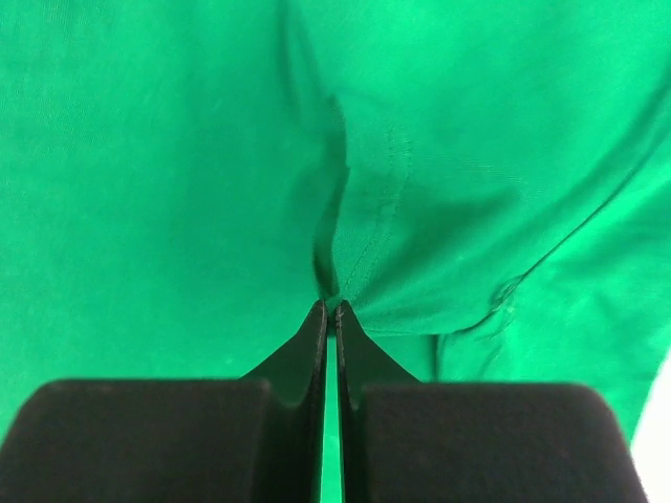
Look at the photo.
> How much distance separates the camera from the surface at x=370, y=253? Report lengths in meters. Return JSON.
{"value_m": 0.168}
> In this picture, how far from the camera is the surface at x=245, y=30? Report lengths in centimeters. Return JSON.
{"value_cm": 15.8}
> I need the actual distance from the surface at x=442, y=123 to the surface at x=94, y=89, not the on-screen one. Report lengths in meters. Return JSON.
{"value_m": 0.139}
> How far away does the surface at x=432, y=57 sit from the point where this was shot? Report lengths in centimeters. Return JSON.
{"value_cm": 16.1}
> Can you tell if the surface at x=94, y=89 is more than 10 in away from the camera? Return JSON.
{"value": false}
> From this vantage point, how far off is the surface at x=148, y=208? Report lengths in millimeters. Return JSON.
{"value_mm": 173}
